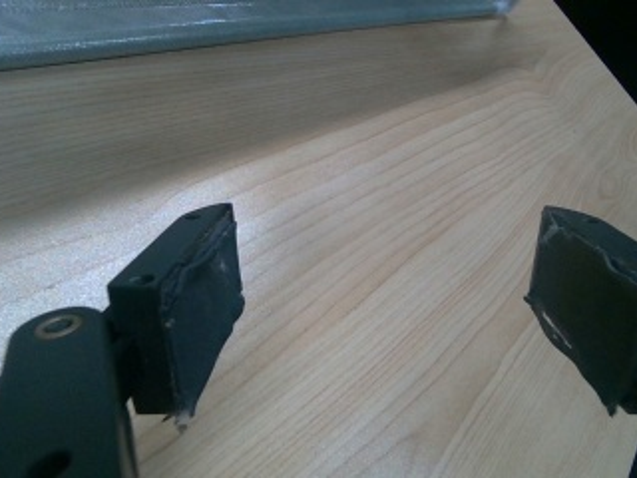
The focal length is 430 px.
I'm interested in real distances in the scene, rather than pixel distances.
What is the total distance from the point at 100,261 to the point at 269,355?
0.063 metres

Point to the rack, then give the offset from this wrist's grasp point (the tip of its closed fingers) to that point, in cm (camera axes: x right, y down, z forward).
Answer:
[186,26], offset (-7.5, -9.2, 9.5)

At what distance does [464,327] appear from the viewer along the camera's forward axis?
0.200 metres

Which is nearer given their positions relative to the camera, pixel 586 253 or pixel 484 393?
pixel 586 253

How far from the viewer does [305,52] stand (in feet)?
0.778

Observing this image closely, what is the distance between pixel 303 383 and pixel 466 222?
134mm

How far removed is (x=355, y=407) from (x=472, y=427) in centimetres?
5.8

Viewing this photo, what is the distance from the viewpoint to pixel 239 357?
15.0 cm

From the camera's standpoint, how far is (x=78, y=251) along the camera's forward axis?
144mm

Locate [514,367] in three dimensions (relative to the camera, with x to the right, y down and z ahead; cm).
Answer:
(9.6, 6.3, 20.3)

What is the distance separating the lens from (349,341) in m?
0.171

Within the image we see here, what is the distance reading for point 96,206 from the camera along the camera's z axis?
153mm

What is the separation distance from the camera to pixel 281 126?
0.206m

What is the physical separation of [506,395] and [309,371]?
0.328 feet

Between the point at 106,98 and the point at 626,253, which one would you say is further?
the point at 106,98

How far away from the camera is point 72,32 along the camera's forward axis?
17.4 cm

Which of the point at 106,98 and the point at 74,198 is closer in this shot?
the point at 74,198

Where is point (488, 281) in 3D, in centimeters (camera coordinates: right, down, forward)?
(9.0, 2.3, 22.2)
